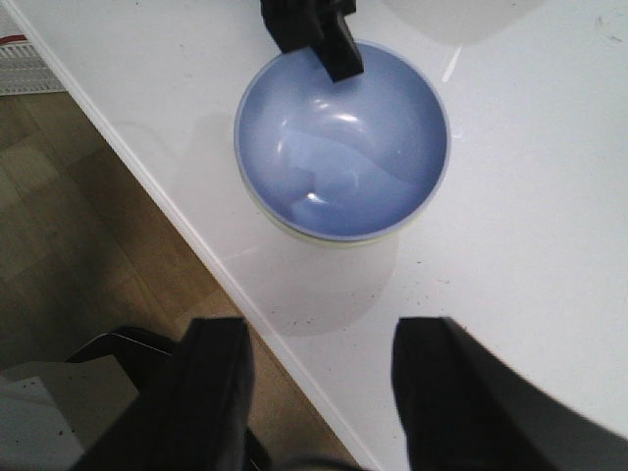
Measure the straight-line distance from the point at column 42, row 231 to the point at column 454, row 177.
Options: 262.9 centimetres | 122.4 centimetres
122.4 centimetres
depth from camera for the point at column 42, row 231
Options: 435.9 centimetres | 70.3 centimetres | 129.1 centimetres | 237.2 centimetres
129.1 centimetres
What depth would a depth sensor at the camera report for the point at column 454, row 177?
Options: 39.0 centimetres | 63.7 centimetres | 23.9 centimetres
39.0 centimetres
Can you tell if the point at column 124, row 296 is closer to the camera than the point at column 290, row 60?
Options: No | Yes
No
Tell me if the point at column 181, row 170 is beyond 81 centimetres from the camera.
Options: Yes | No
No
